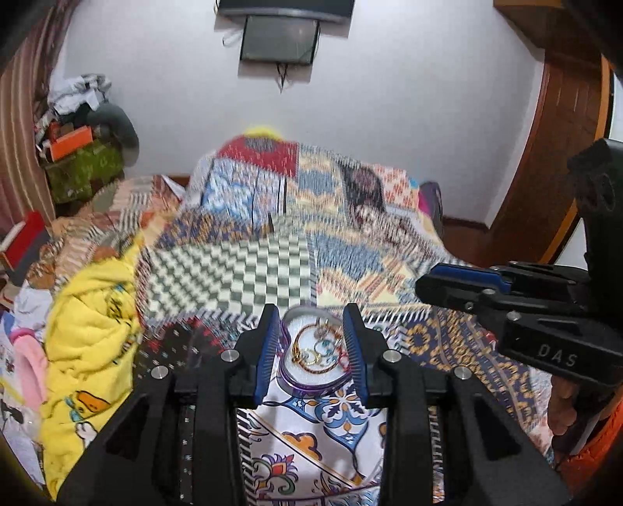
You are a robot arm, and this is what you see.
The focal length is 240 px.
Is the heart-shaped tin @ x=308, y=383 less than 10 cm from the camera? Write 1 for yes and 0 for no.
0

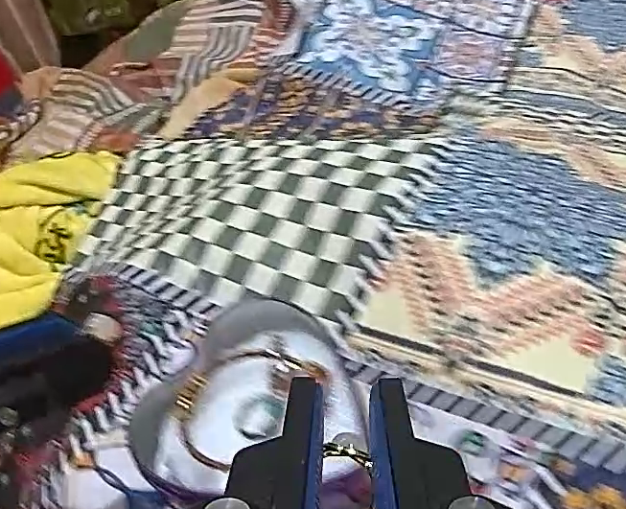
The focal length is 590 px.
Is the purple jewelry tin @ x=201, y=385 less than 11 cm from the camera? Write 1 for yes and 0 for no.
0

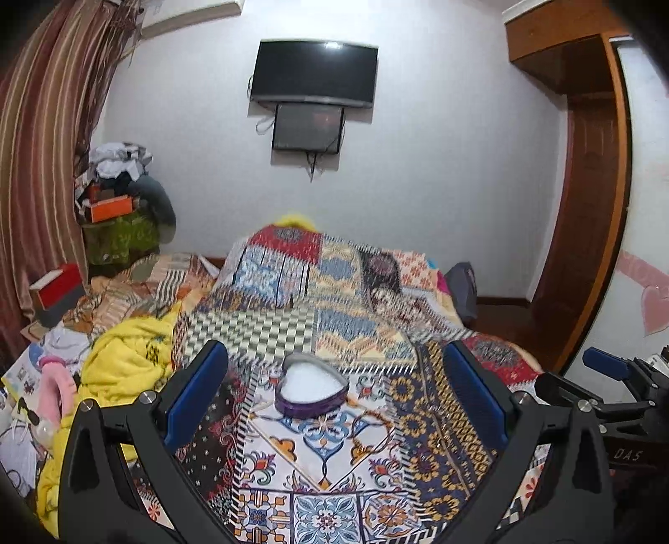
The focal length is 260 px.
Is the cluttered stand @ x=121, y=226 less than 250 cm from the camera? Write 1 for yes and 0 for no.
1

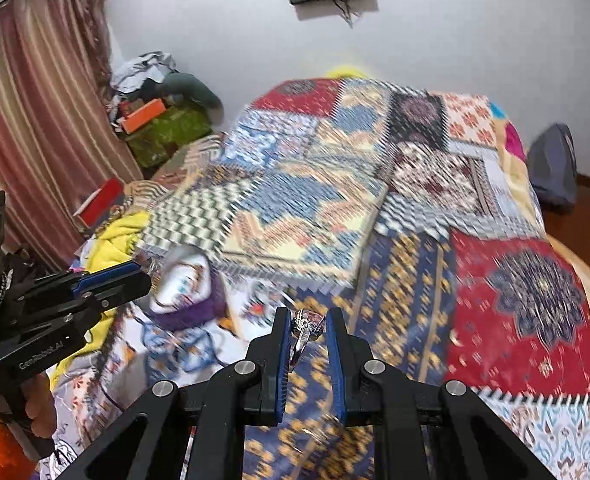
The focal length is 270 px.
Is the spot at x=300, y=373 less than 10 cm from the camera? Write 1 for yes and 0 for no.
0

